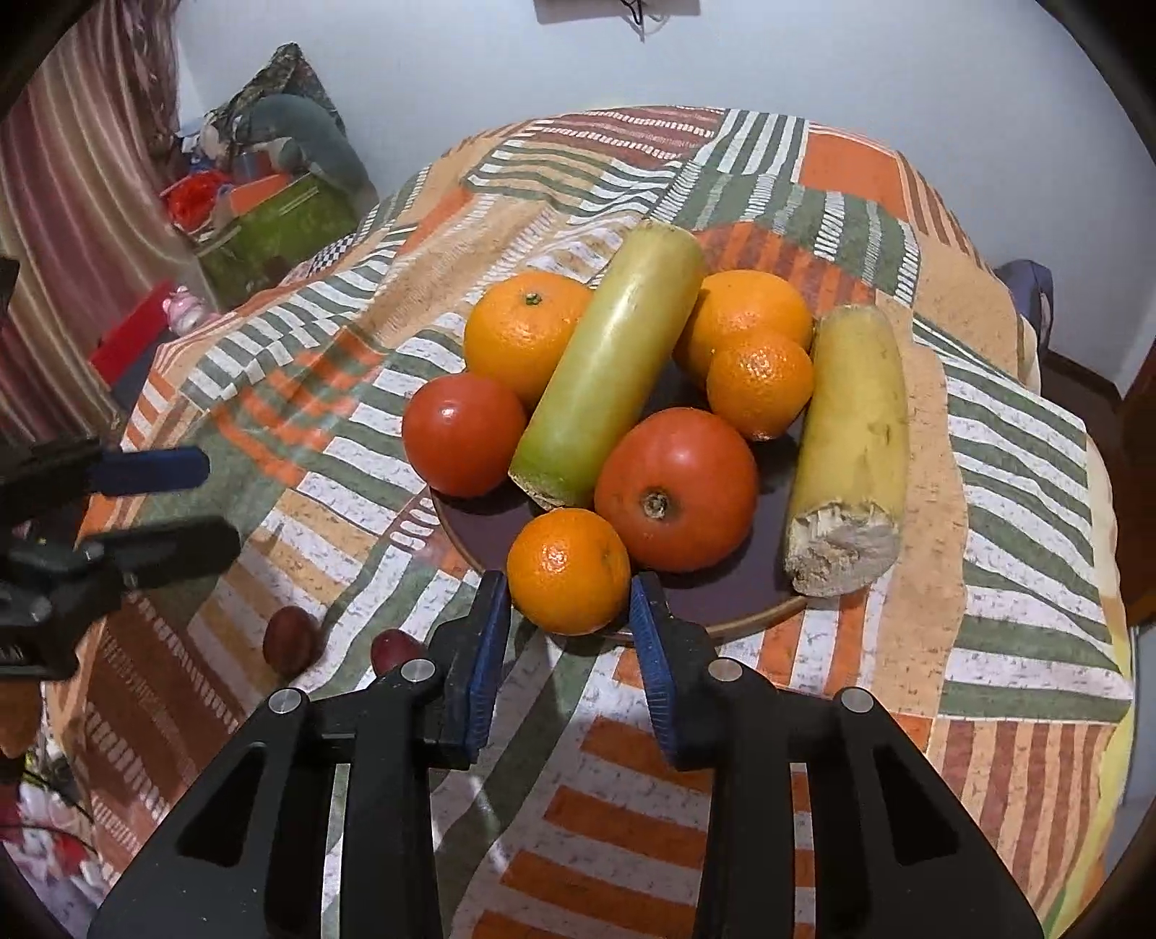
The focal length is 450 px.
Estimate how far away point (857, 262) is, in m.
0.243
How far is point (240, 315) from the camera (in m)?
0.327
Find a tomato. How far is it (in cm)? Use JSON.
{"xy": [676, 490], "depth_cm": 11.7}
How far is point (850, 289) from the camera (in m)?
0.243
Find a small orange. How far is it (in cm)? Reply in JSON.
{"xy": [568, 565], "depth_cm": 10.9}
